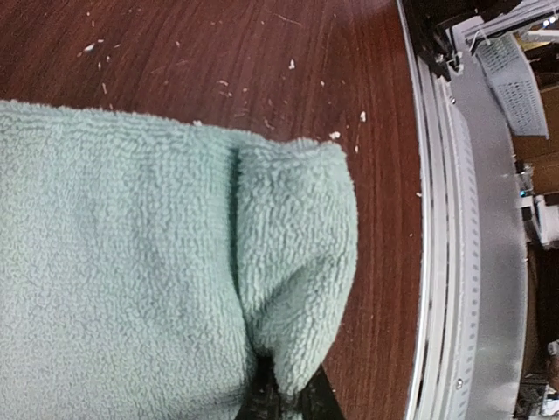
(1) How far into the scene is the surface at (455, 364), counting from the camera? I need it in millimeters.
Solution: From where the picture was taken, the surface at (455, 364) is about 194 mm away.
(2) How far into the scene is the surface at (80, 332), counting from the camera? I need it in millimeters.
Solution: From where the picture was taken, the surface at (80, 332) is about 59 mm away.
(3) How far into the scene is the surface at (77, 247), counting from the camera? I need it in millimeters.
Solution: From where the picture was taken, the surface at (77, 247) is about 61 mm away.
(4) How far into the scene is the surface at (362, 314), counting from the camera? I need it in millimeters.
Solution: From where the picture was taken, the surface at (362, 314) is about 135 mm away.
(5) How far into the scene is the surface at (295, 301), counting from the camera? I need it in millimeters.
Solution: From where the picture was taken, the surface at (295, 301) is about 78 mm away.
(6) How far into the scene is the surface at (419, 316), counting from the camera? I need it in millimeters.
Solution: From where the picture was taken, the surface at (419, 316) is about 170 mm away.
